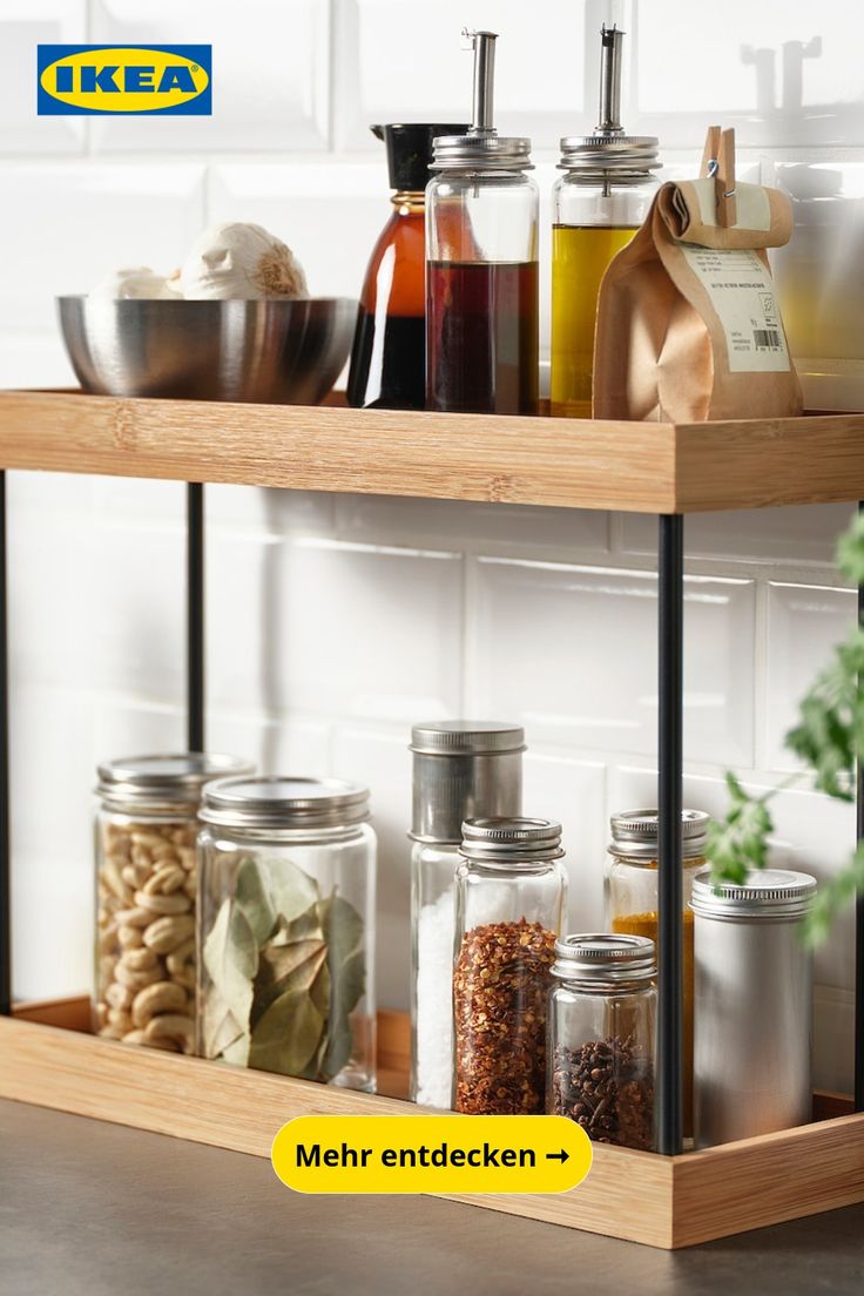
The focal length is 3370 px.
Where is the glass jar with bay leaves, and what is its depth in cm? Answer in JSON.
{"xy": [288, 929], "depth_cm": 157.5}
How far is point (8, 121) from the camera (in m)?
1.857
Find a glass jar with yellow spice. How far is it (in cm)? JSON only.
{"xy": [643, 896], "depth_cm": 152.5}
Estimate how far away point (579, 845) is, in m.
1.639
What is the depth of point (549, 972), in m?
1.477
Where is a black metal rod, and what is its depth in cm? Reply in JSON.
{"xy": [673, 836], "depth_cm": 138.8}
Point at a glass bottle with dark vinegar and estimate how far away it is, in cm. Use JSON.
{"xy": [480, 264], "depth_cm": 148.4}
